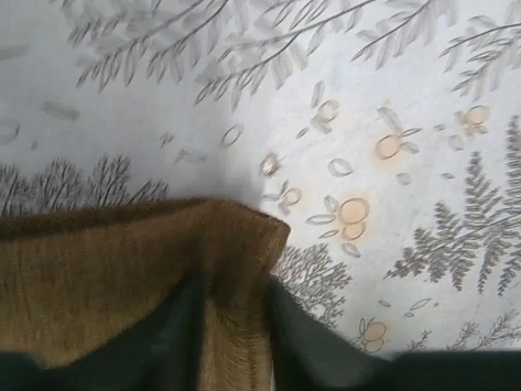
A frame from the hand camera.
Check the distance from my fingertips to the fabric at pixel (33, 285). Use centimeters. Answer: 5.8 cm
